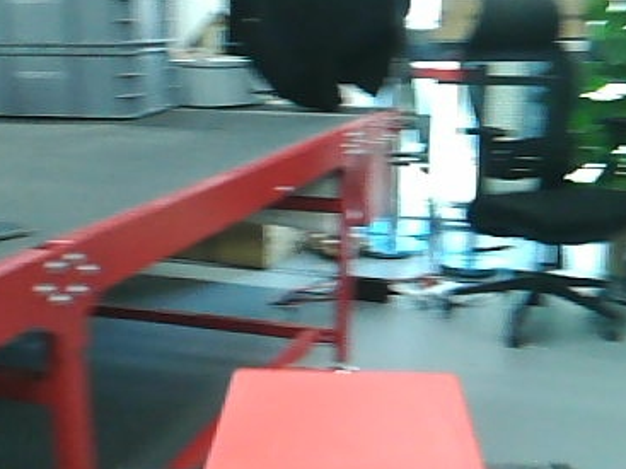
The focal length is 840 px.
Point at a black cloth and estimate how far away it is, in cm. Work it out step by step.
Position in the image: (319, 28)
Edge pixels: (231, 40), (405, 36)
Size in the image = √((405 - 231)² + (40 - 36)²) = 174 px
True size ≈ 56.7 cm
Distance = focal length · true size / size in the image = 840 · 56.7 / 174 = 273.7 cm
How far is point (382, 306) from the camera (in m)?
3.281
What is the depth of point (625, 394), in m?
2.474
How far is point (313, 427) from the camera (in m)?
0.104
